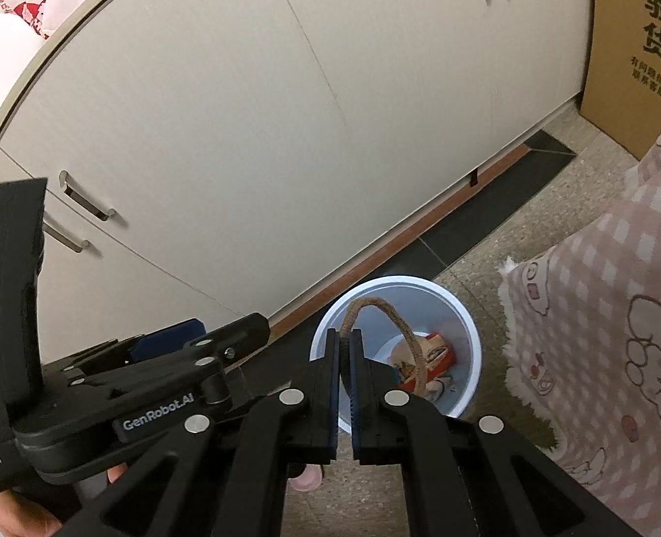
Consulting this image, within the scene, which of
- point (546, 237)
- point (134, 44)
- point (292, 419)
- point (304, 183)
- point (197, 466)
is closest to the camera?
point (197, 466)

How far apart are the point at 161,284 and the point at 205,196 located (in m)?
0.187

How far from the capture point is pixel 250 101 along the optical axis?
0.333 m

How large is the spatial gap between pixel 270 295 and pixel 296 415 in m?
0.599

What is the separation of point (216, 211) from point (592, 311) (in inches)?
18.24

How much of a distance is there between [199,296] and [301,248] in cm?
22.1

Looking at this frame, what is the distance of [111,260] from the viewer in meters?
0.382

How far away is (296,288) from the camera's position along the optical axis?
27.15 inches

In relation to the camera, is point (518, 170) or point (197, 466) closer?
point (197, 466)

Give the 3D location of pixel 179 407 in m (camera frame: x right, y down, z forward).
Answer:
(-0.050, 0.046, 0.084)

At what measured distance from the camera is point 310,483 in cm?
55.2

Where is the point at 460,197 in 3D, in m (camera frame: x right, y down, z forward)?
(0.345, -0.188, 0.741)

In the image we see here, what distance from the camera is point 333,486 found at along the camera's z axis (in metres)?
0.568

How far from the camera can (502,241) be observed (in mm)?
664

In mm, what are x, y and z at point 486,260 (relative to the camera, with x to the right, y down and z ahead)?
(376, -18, 663)

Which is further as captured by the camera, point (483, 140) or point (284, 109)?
point (483, 140)

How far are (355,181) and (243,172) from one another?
21.2cm

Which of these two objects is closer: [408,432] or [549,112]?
[408,432]

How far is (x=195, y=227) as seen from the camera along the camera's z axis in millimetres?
432

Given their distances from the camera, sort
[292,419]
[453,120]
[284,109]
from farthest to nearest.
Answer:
[453,120]
[284,109]
[292,419]

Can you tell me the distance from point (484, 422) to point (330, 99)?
1.398ft

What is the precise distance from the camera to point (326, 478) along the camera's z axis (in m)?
0.583

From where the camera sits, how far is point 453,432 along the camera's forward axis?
69mm
